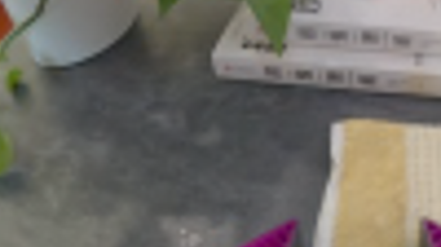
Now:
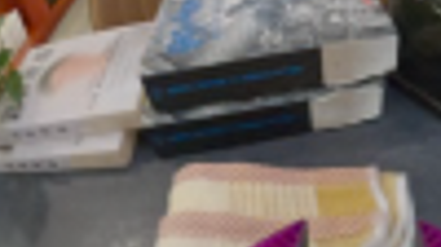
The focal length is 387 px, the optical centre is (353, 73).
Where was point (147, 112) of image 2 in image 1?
out of view
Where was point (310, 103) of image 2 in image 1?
out of view
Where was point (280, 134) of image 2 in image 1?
out of view
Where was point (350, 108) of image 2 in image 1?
out of view
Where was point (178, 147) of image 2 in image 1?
out of view
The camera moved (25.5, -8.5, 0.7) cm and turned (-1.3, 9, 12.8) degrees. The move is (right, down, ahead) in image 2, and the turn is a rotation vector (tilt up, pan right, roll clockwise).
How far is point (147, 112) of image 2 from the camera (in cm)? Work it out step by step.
Match in image 1: out of view, so can't triangulate
Depth by eye ≈ 29.0 cm
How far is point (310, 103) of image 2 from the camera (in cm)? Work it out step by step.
Match in image 1: out of view, so can't triangulate
Depth by eye ≈ 31.8 cm
